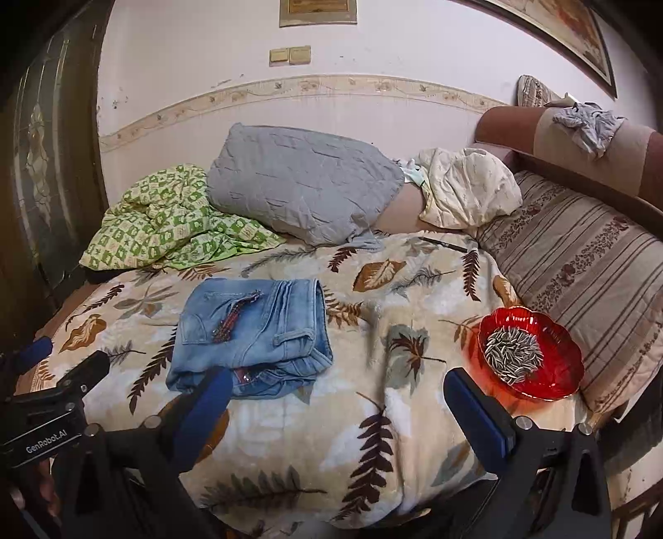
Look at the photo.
Question: So which is further, the surface at x=192, y=455 or the surface at x=228, y=233?
Answer: the surface at x=228, y=233

Question: 80 centimeters — is the surface at x=134, y=350 closer than that to the camera?
Answer: yes

Question: I wonder if the surface at x=291, y=302 is further away from the camera than the surface at x=432, y=433.
Answer: yes

Question: Let me check the distance from the surface at x=228, y=233 to the surface at x=291, y=302. (Unit: cm) No need to be exact.
Answer: 44 centimeters

Question: The surface at x=449, y=263 is how far from the camera, in cm? No need to be exact.
Answer: 60 centimeters

